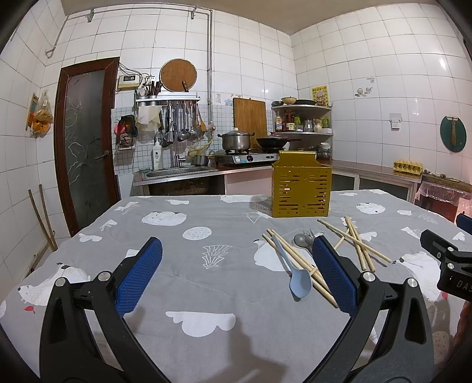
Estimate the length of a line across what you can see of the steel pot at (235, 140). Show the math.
Physical size ≈ 16.7 cm
Edge pixels: (236, 130), (236, 150)
Size in the image = 150 - 130 = 20 px
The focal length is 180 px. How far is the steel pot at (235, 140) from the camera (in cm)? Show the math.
Depth = focal length * physical size / size in the image = 180 * 16.7 / 20 = 150.3 cm
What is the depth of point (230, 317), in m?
0.168
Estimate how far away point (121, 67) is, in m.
1.150
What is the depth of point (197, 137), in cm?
163.5
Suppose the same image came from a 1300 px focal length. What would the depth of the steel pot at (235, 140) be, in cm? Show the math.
Depth = focal length * physical size / size in the image = 1300 * 16.7 / 20 = 1085.5 cm
